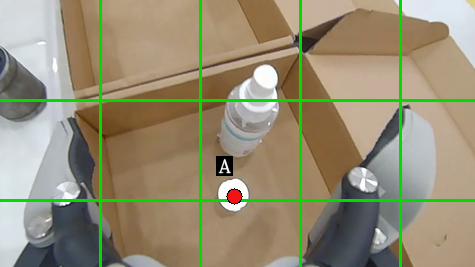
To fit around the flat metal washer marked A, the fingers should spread 3.2 centimeters.
